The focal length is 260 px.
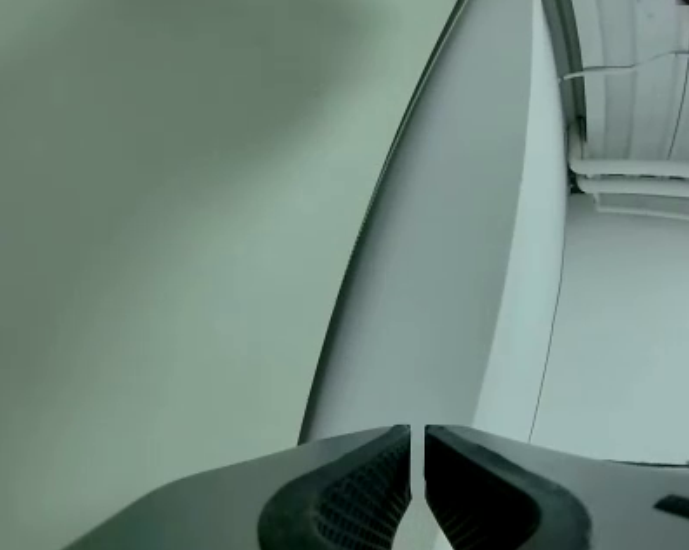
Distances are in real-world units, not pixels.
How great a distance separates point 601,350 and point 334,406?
1.591 metres

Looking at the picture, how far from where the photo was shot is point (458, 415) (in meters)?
0.185

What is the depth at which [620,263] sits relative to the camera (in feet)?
3.427

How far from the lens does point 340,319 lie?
32.1 centimetres

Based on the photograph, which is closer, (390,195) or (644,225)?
(390,195)

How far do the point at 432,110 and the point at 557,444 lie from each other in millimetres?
1640

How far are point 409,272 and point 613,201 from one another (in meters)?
1.926

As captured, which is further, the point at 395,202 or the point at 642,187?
the point at 642,187

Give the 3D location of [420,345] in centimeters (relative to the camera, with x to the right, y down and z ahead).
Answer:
(7.0, 6.8, 23.7)

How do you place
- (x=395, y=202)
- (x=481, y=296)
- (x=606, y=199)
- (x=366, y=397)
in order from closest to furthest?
(x=481, y=296) → (x=366, y=397) → (x=395, y=202) → (x=606, y=199)

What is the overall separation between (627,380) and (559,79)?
5.417ft

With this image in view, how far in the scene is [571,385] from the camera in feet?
3.325

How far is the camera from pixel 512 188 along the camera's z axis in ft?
0.744

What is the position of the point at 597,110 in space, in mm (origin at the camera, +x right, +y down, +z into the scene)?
(1254, -941, 869)

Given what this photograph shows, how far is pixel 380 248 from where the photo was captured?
12.78 inches

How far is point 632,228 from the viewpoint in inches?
40.99

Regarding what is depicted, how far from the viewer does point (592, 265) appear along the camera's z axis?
1167mm

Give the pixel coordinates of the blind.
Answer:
[119,115]
